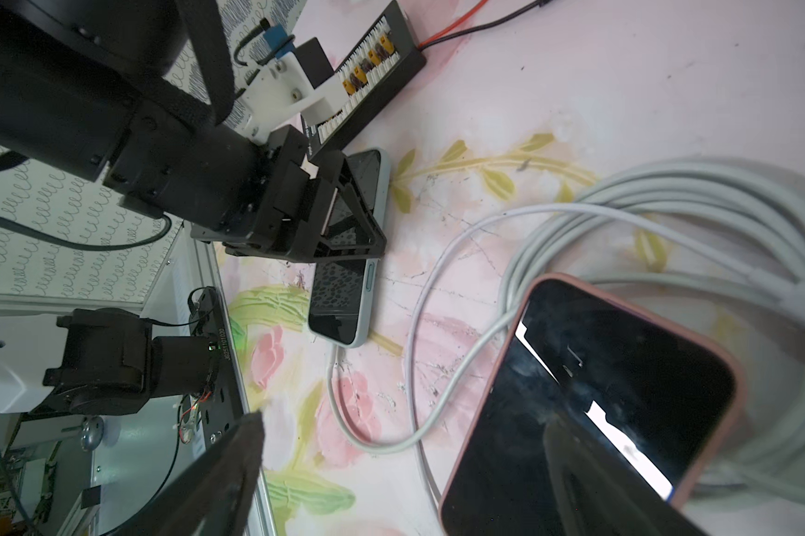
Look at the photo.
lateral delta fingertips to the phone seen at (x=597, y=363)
right: 78mm
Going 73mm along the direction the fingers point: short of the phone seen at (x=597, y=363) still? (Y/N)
N
